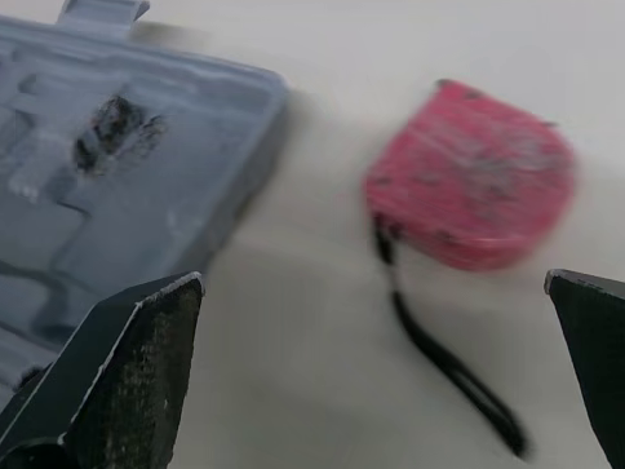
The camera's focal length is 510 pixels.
The range from the camera to point (577, 305) is 8.8 cm.
Along the viewing axis, point (61, 94) lies beyond point (464, 381) by 8.7 cm.
Point (417, 260) lies at roughly 15.4 cm from the camera.
